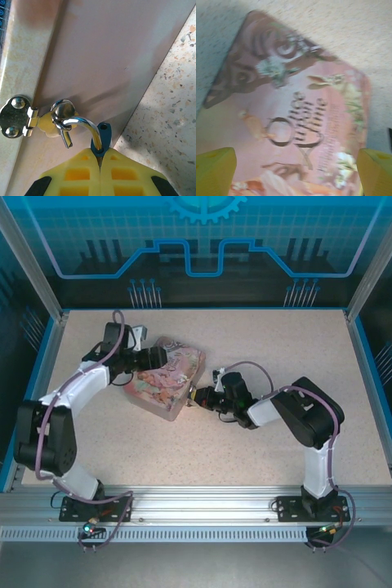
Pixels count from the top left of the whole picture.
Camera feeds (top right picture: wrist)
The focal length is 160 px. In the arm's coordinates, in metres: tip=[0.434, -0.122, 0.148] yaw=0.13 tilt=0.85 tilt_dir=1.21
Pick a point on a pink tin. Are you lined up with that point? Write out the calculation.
Pink tin: pixel (298, 123)
Going straight down, the gripper lands at: (268, 150)
Offset right in the picture ~ 0.030 m
Offset up in the picture ~ 0.025 m
Picture right, in the arm's axes = (cos(yaw), sin(yaw)) = (cos(0.13), sin(0.13)) = (0.992, 0.130)
Picture up, in the arm's axes = (-sin(yaw), cos(yaw)) = (-0.130, 0.992)
Move = offset right * picture right + offset up * picture up = 0.030 * (0.992, 0.130) + 0.025 * (-0.130, 0.992) = (0.027, 0.029) m
New position = tip + move = (0.434, -0.122) + (0.027, 0.029) = (0.461, -0.093) m
Distance to move = sqrt(0.027**2 + 0.029**2) = 0.040 m
Lined up (within 0.02 m)? 0.040 >= 0.02, so no
